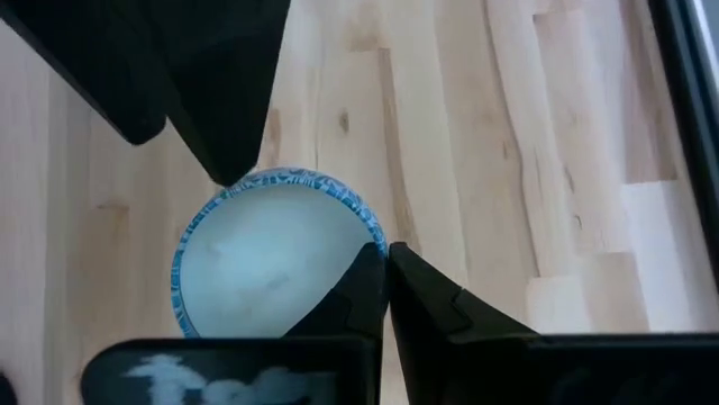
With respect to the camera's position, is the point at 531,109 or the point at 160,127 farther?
the point at 531,109

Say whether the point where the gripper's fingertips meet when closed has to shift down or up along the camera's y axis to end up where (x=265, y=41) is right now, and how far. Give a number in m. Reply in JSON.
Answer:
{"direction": "up", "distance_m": 0.048}

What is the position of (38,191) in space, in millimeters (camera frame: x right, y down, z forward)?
(-173, -5, 197)

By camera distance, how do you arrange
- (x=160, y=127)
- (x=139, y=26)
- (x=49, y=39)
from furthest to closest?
(x=160, y=127), (x=49, y=39), (x=139, y=26)

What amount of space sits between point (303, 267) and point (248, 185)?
0.03 meters

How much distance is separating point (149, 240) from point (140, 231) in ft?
0.04

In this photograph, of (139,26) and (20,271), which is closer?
(139,26)

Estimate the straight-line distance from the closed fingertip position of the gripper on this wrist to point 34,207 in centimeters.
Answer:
20.4

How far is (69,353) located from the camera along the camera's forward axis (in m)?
0.33

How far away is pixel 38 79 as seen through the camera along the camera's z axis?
0.21 metres

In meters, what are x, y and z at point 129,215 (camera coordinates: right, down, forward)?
(-0.217, 0.014, 0.347)

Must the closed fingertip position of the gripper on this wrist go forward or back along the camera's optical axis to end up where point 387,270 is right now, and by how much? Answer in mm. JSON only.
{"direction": "back", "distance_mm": 18}

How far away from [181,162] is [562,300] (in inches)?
14.06

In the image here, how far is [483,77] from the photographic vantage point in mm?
328

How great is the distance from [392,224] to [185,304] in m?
0.23

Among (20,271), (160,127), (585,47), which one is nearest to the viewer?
(160,127)

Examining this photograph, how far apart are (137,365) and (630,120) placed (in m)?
0.38

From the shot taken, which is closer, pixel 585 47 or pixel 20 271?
pixel 20 271

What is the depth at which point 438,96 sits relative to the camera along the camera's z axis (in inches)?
13.01

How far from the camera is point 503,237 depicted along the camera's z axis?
0.30 meters

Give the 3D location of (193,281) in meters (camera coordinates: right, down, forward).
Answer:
(-0.044, 0.022, 0.098)

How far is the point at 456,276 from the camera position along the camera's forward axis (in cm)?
30.4

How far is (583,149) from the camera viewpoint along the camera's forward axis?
0.31m

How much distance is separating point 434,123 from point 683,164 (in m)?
0.20

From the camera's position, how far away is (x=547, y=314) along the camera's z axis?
29.2cm

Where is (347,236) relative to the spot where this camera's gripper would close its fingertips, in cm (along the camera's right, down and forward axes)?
(-1.3, -0.8, 0.0)

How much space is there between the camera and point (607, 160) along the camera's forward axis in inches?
12.00
